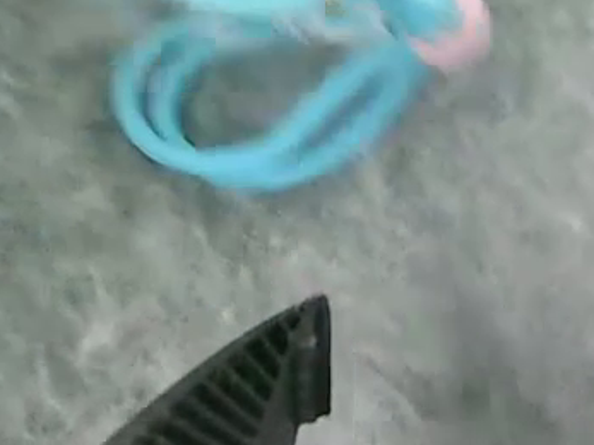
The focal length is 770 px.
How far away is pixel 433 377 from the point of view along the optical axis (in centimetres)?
19.7

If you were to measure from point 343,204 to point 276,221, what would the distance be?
0.059 ft

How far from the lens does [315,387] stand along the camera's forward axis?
4.69 inches

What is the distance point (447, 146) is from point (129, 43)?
0.087 m

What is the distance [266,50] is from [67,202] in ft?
0.208

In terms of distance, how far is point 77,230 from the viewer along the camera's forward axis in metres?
0.199

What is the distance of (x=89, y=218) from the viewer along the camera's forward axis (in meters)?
0.199

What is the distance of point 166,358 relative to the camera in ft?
0.642

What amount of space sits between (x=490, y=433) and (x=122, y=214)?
0.108 m

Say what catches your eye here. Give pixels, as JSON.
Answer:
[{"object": "pink bead", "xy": [452, 19]}]

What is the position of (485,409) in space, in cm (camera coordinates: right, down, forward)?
(4.8, 4.9, 19.6)

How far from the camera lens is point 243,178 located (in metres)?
0.198

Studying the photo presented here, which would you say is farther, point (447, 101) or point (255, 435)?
point (447, 101)

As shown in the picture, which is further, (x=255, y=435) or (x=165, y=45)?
(x=165, y=45)

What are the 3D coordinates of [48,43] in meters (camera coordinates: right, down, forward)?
(-0.062, -0.046, 0.205)

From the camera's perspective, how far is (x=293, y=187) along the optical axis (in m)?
0.203

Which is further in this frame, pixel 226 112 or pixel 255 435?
pixel 226 112

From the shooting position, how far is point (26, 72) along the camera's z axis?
0.204 meters
